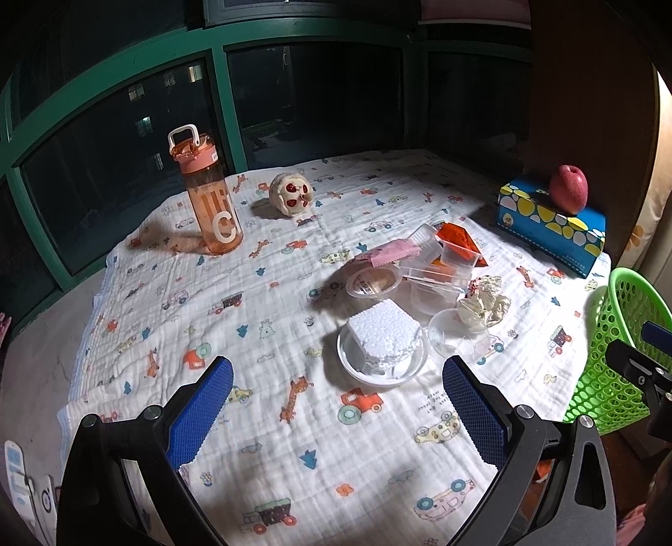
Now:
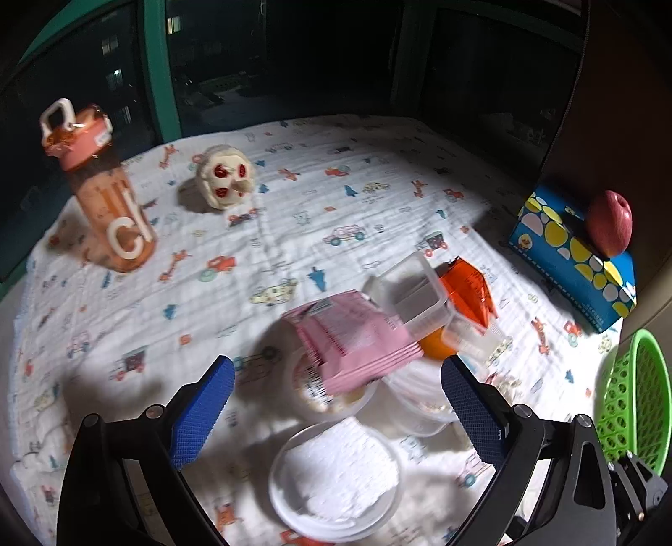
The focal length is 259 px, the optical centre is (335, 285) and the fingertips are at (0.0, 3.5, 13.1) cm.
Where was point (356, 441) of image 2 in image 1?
[393, 310]
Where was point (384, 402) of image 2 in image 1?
[409, 297]
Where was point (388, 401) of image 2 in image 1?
[411, 294]
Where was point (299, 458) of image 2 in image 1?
[357, 321]
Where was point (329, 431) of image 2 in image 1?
[376, 306]
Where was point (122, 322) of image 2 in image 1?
[219, 281]
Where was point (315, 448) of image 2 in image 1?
[368, 314]
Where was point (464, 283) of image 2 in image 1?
[451, 233]
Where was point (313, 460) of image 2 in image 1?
[366, 321]
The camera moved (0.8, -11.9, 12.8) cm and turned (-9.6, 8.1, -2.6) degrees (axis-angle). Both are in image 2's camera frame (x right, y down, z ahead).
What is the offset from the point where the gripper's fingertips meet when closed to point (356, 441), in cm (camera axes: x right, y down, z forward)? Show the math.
Match in image 1: (393, 310)
Lens distortion: too large to triangulate
Estimated depth ~ 14.7 cm
Right of the camera ~ 1.4 cm
Down from the camera ~ 10.2 cm
Offset = (right, down, depth) - fingertips = (1.4, 10.2, 14.7) - (0.0, 3.5, 13.1) = (1.4, 6.7, 1.6) cm
Would the fingertips close on that exact spot? no
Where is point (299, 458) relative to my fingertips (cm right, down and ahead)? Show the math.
Match in image 1: (357, 321)
Lens distortion: too large to triangulate
Estimated depth ~ 13.7 cm
Right of the camera ~ -2.3 cm
Down from the camera ~ 11.0 cm
Offset = (right, down, depth) - fingertips = (-2.3, 11.0, 13.7) - (0.0, 3.5, 13.1) = (-2.3, 7.5, 0.6) cm
Would the fingertips close on that exact spot? no
